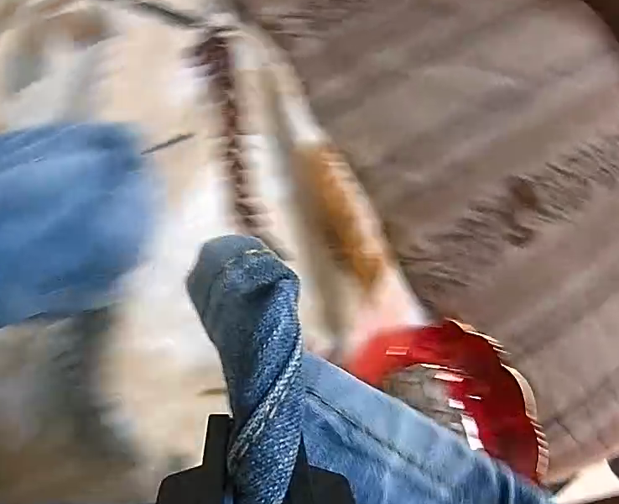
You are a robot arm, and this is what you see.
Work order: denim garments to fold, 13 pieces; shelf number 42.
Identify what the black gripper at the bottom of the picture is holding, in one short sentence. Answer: It is a bunched-up piece of blue denim fabric.
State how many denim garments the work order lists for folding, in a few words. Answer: 13 pieces.
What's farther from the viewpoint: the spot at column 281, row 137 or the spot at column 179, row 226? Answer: spot at column 281, row 137
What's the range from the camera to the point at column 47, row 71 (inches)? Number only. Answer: 10.6
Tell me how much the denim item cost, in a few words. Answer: Can't tell from the photo.
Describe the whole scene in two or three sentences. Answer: A black gripper holds a twisted piece of blue denim above a blurry, cream-coloured patterned surface. Another blue item lies on the left, and a shiny red ring-shaped object is at the lower right. A brownish striped surface fills the upper right.
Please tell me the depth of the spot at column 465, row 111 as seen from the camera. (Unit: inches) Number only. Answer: 17.2
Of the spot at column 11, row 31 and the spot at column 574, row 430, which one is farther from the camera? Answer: spot at column 574, row 430
